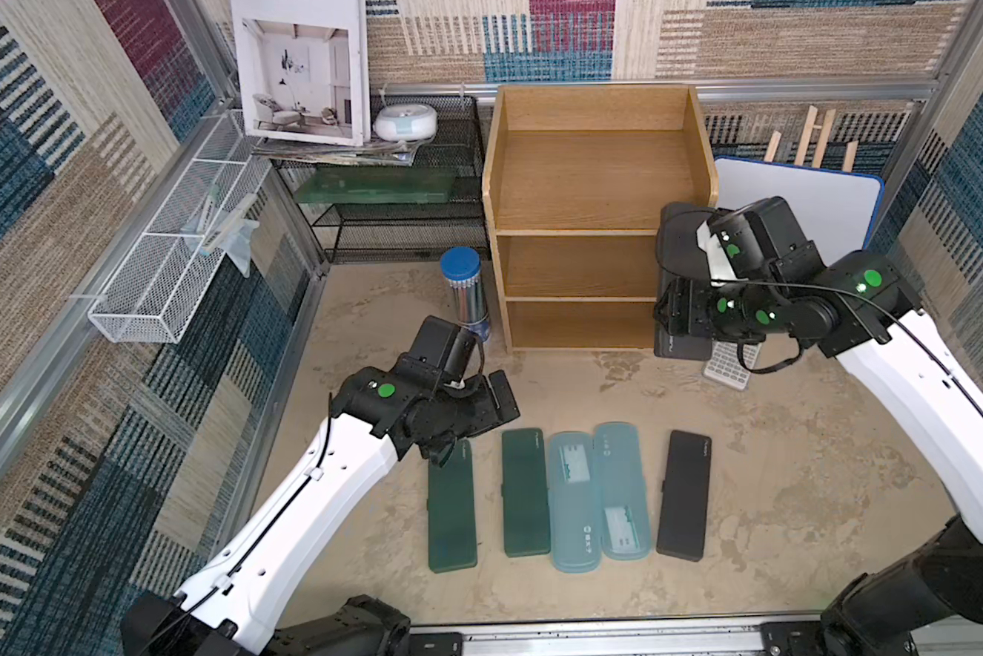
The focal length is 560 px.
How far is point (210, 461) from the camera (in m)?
0.889
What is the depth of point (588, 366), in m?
1.056
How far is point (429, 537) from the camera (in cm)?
83.4
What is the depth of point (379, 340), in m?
1.103
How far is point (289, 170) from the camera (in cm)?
109.2
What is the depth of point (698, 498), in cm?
87.2
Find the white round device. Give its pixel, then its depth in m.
(394, 122), 0.873 m
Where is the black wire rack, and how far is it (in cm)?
(438, 204), 95.9 cm
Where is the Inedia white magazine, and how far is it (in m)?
(303, 30), 0.795 m
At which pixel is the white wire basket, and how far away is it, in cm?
(147, 299), 70.7 cm
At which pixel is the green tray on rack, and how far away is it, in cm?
(328, 185), 100.8 cm
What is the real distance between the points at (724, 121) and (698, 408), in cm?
52.8
